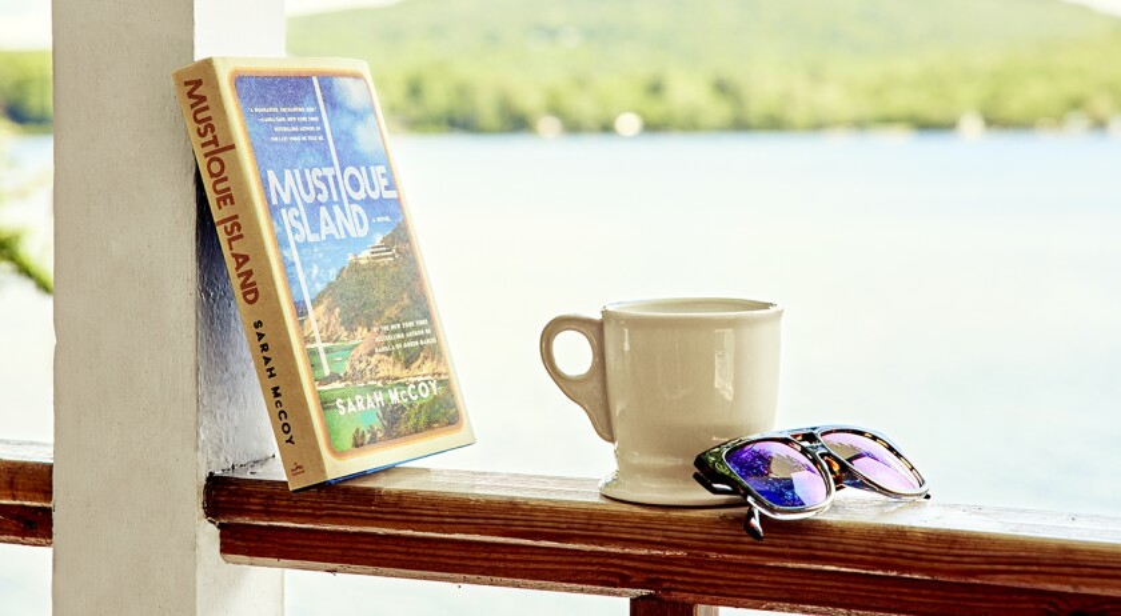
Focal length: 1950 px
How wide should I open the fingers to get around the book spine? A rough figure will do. 1 inch
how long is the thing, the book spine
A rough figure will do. 9 inches or so.
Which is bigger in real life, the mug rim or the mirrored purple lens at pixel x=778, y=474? the mug rim
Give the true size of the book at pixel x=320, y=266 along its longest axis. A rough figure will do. Somewhere around 9 inches.
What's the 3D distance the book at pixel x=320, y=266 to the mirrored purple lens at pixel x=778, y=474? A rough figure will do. That's roughly 11 inches.
